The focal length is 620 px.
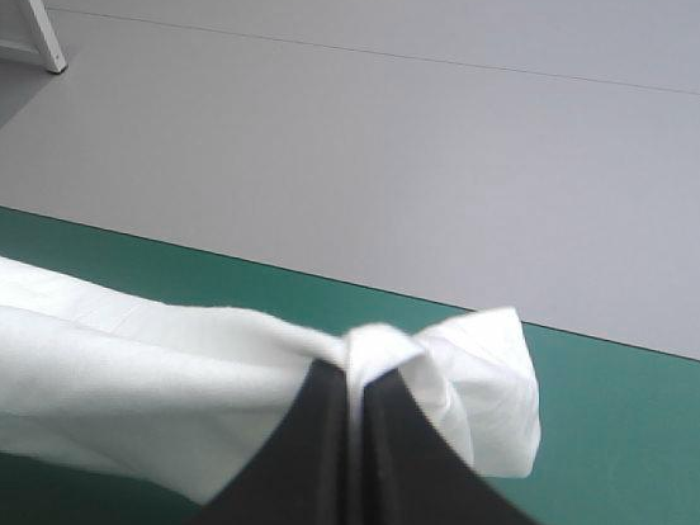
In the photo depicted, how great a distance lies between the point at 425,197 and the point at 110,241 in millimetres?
348

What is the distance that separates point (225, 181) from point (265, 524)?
2.246 feet

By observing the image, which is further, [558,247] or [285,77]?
[285,77]

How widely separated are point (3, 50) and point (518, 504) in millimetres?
883

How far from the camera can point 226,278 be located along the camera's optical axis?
641 mm

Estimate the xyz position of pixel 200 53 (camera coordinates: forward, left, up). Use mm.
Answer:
(896, 216, 302)

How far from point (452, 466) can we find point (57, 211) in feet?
2.332

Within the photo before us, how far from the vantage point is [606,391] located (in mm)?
557

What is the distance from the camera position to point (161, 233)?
26.72 inches

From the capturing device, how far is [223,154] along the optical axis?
2.487ft

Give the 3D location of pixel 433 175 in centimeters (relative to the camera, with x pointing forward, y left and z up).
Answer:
(73.0, -9.7, 10.2)

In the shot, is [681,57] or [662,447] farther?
[681,57]

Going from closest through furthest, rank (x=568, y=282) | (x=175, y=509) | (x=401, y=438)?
(x=401, y=438) < (x=175, y=509) < (x=568, y=282)

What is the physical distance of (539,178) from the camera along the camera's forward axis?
0.724 metres

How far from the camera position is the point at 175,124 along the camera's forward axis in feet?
2.606

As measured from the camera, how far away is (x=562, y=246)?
2.165ft

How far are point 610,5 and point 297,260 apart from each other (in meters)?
0.686

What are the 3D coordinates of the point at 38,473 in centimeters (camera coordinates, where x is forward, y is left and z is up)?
(51.5, 25.1, -17.0)

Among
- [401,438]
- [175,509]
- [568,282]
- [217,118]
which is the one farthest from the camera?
[217,118]

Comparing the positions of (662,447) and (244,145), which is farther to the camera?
(244,145)

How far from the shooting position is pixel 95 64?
2.899 ft

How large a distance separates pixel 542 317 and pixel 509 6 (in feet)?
1.927

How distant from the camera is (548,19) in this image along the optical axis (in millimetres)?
948
